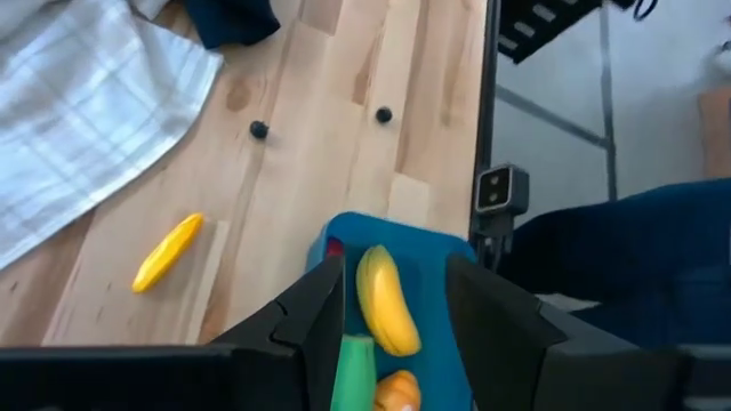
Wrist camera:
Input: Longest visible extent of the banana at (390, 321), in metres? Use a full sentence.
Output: The longest measurement of the banana at (390, 321) is around 0.088 m.
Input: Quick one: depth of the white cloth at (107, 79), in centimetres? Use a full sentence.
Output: The camera is separated from the white cloth at (107, 79) by 27.2 cm.
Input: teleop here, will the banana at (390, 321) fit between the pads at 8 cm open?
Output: yes
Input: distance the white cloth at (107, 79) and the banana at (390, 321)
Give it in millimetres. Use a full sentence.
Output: The distance from the white cloth at (107, 79) to the banana at (390, 321) is 281 mm.
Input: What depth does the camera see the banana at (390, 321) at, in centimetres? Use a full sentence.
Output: In this image, the depth of the banana at (390, 321) is roughly 29.2 cm.
